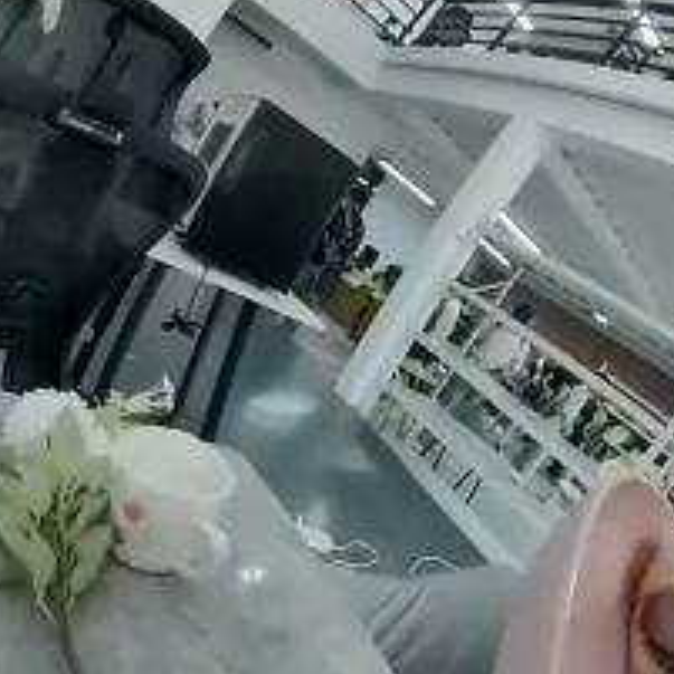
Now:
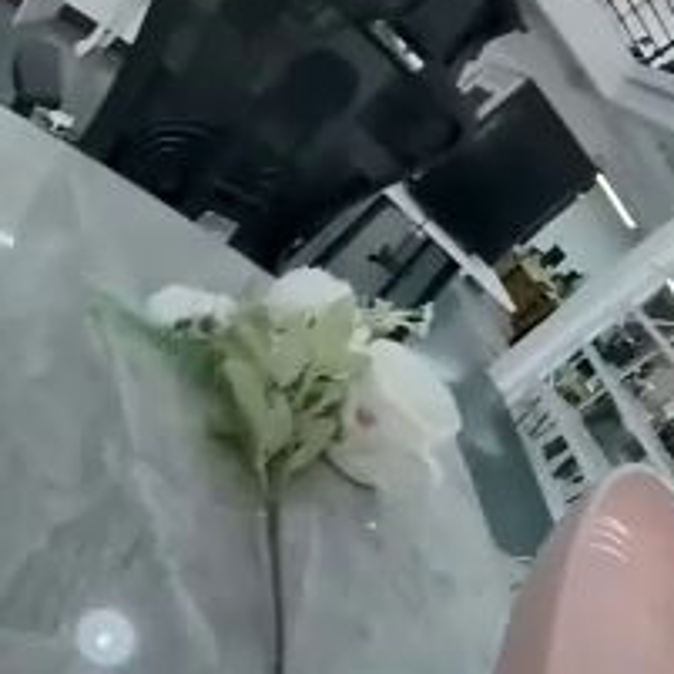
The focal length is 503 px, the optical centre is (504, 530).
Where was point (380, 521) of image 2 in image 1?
[193, 602]
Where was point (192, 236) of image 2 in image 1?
out of view
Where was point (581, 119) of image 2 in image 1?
[347, 117]
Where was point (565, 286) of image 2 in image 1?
[386, 282]
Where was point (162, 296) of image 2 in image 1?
out of view
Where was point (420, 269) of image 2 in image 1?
[222, 320]
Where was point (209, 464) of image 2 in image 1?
[0, 615]
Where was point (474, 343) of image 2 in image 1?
[315, 368]
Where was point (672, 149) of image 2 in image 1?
[444, 118]
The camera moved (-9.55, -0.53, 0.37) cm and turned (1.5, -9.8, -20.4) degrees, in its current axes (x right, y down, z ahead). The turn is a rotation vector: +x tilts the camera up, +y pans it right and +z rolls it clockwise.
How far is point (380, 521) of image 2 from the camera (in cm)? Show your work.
Match in image 1: (193, 602)
Lens distortion: too large to triangulate
Depth ≈ 42.2 cm
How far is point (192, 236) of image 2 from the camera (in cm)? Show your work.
Match in image 1: out of view, so can't triangulate
Depth ≈ 41.3 cm
